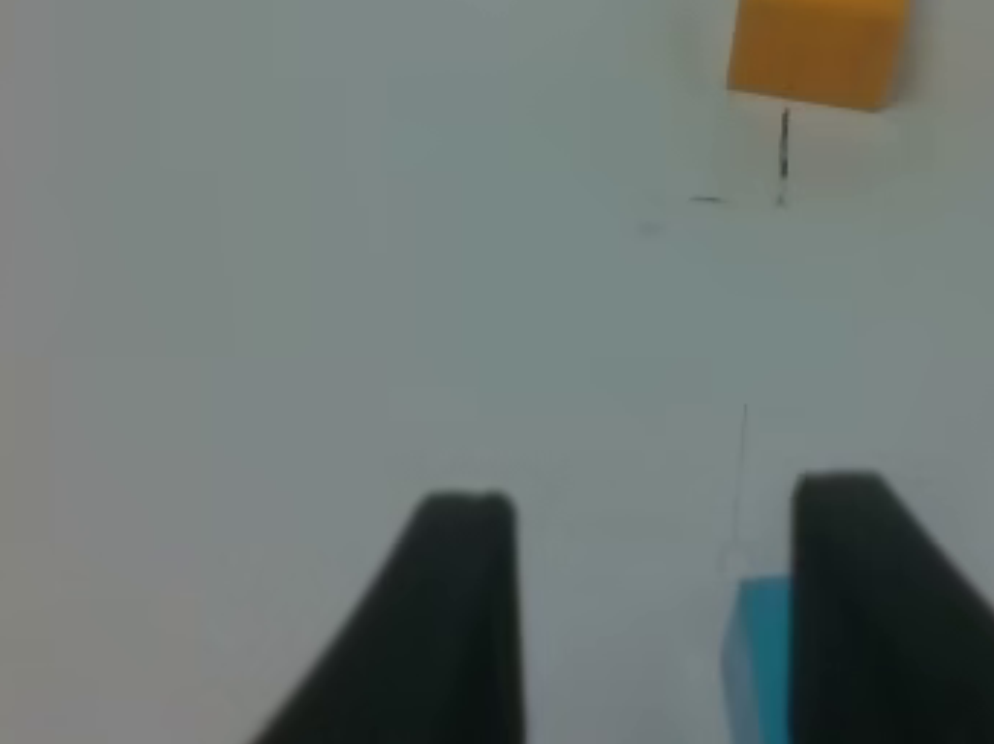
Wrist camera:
**Question:** What's the approach distance from the fingertips to the loose blue cube at (754,693)?
(A) 69.2 centimeters
(B) 16.8 centimeters
(C) 34.1 centimeters
(D) 140.7 centimeters
**Answer:** B

**Question:** Give the two-axis move, ignoring depth, that centers the gripper on the loose blue cube at (754,693).
(A) right 3.1 centimeters, up 15.0 centimeters
(B) left 3.1 centimeters, down 15.0 centimeters
(C) left 3.1 centimeters, up 15.0 centimeters
(D) right 3.1 centimeters, down 15.0 centimeters
**Answer:** D

